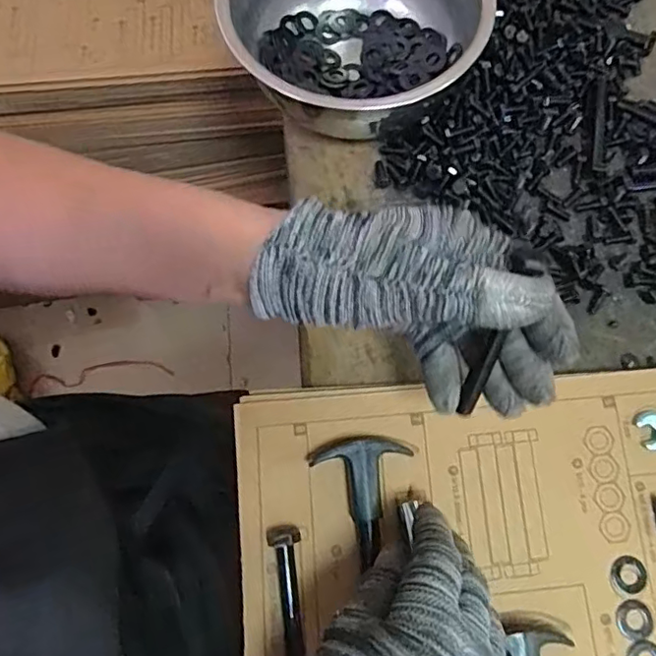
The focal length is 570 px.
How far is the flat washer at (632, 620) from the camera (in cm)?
30.7
